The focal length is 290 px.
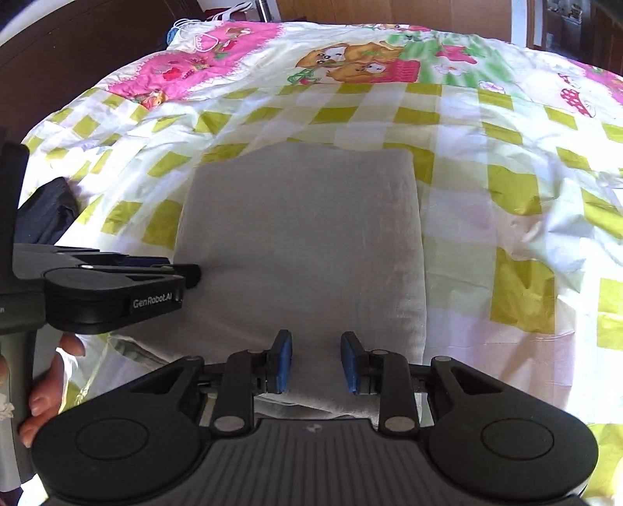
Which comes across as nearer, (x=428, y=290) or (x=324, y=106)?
(x=428, y=290)

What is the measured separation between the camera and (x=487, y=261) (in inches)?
7.29

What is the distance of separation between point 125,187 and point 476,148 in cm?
46.9

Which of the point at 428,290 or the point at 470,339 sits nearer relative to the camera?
the point at 470,339

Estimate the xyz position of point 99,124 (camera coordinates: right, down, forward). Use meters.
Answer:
(-0.532, -0.365, 0.506)

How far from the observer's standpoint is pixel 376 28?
72.9 cm

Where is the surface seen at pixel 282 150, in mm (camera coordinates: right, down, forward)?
(-28, -108, 243)

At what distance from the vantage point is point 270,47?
0.680m

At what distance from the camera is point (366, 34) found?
0.672 m

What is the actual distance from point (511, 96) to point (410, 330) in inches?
17.04

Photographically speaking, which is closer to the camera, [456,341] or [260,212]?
[456,341]

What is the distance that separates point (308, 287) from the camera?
181mm

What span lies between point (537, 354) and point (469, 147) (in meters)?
0.220

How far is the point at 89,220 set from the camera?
1.091 feet

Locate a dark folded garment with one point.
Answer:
(46, 210)

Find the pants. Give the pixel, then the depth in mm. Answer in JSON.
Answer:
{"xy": [304, 233], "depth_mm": 203}

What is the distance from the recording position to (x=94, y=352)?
0.709 ft

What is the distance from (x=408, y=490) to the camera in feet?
0.122

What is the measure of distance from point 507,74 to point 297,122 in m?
0.442
